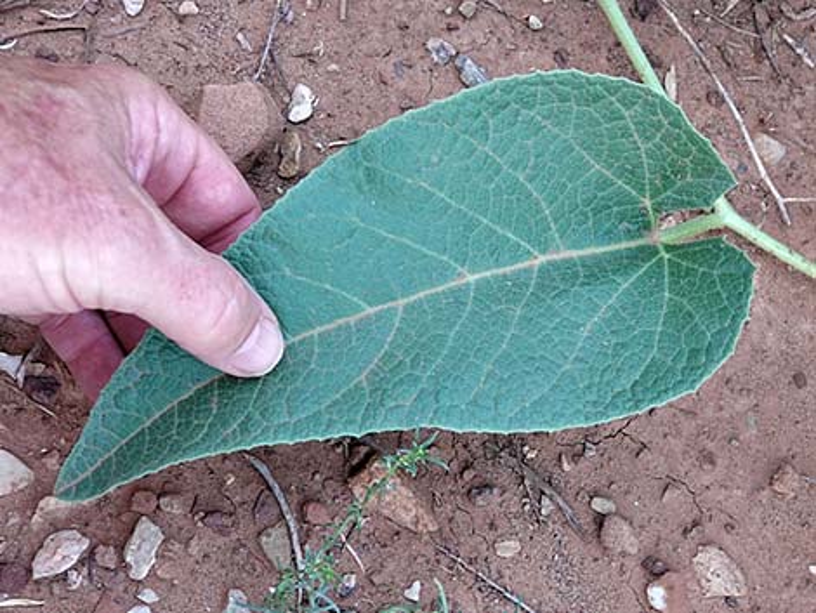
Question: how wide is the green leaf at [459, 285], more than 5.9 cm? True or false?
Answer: true

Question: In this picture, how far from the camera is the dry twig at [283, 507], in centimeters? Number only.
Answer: 61.9

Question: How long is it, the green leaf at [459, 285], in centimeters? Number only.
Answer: 21.5

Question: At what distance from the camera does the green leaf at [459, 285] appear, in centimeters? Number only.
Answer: 55.0

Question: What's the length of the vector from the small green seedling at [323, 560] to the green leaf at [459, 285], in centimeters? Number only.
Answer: 10.4

